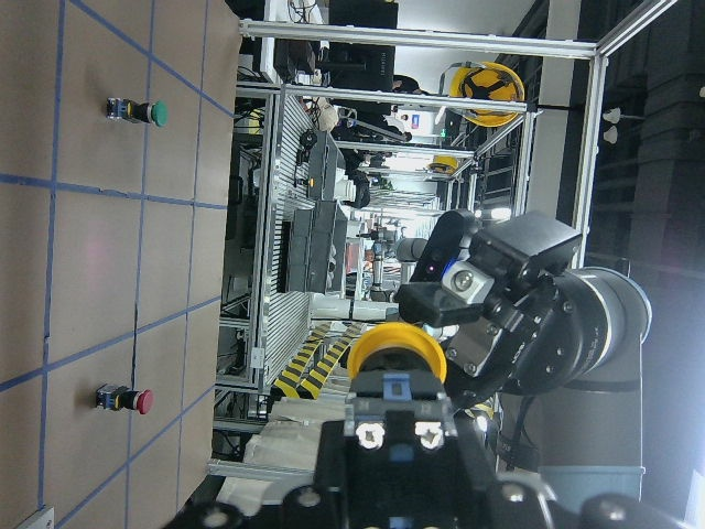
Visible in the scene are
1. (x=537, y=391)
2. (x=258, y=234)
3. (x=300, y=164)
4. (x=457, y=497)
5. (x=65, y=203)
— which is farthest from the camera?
(x=300, y=164)

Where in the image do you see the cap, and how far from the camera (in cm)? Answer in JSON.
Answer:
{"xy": [397, 351], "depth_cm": 20.3}

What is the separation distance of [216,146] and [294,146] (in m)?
0.993

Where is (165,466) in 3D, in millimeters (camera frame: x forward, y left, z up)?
(1110, 413, -435)

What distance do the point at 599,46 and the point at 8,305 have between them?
1.255 m

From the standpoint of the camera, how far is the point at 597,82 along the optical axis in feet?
3.917

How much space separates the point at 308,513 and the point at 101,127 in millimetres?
780

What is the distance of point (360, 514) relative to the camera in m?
0.139

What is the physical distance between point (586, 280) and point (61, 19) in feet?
2.225

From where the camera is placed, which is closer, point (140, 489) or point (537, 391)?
point (537, 391)

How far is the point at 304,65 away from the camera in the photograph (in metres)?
2.069

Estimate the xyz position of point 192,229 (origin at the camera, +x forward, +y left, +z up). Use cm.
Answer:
(113.3, 36.2, 8.2)

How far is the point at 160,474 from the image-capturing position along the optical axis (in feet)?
3.565

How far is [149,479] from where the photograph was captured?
1031 millimetres

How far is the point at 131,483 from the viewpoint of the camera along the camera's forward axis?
953 millimetres

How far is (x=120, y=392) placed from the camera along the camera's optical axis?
0.817 m

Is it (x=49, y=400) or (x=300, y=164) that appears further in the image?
(x=300, y=164)

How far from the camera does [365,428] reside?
0.142 meters
